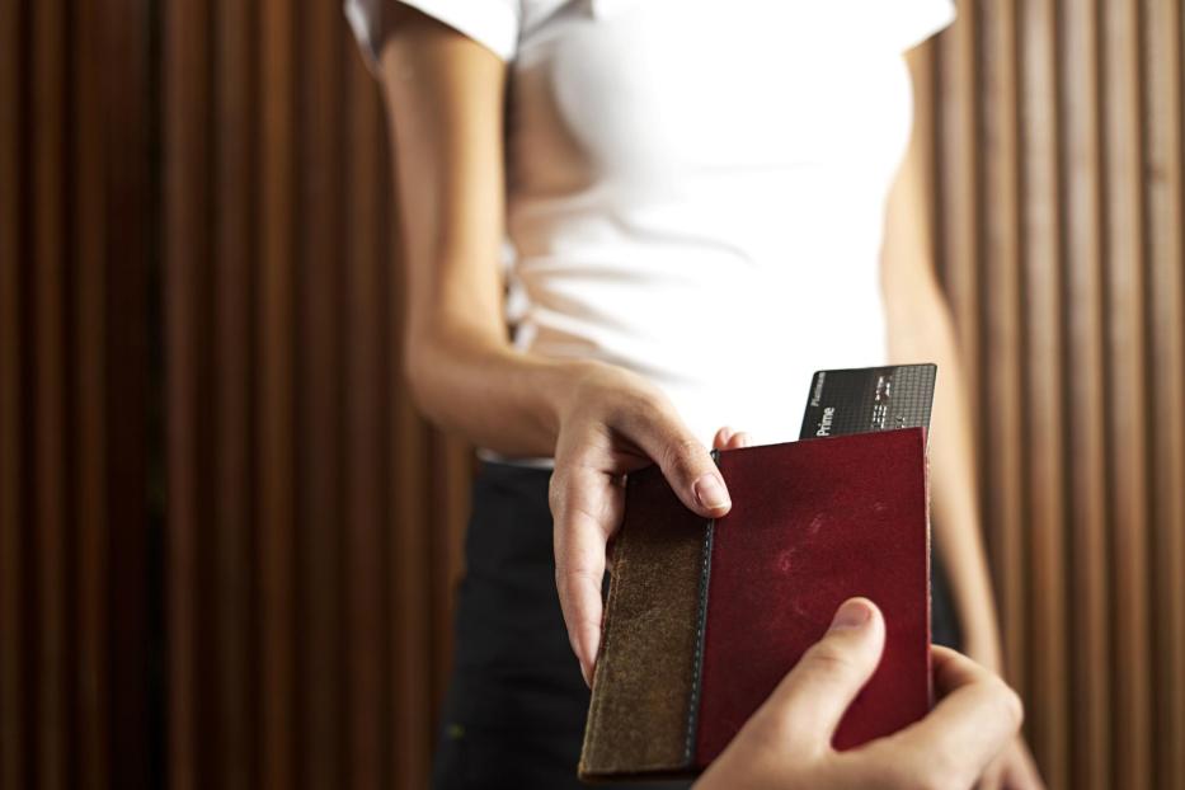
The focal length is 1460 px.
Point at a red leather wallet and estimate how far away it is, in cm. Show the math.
Location: (760, 598)
Endpoints: (579, 766), (925, 469)
Size in the image = √((925 − 579)² + (766 − 469)²) = 456 px
Physical size ≈ 16.8 cm
Depth = focal length × physical size / size in the image = 1460 × 16.8 / 456 = 53.8 cm
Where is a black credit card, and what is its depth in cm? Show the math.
Location: (869, 400)
Endpoints: (803, 414), (932, 389)
Size in the image = √((932 − 803)² + (414 − 389)²) = 131 px
Physical size ≈ 5.6 cm
Depth = focal length × physical size / size in the image = 1460 × 5.6 / 131 = 62.4 cm
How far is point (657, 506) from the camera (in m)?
0.592
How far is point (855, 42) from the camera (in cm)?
82.5
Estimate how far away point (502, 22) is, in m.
0.786
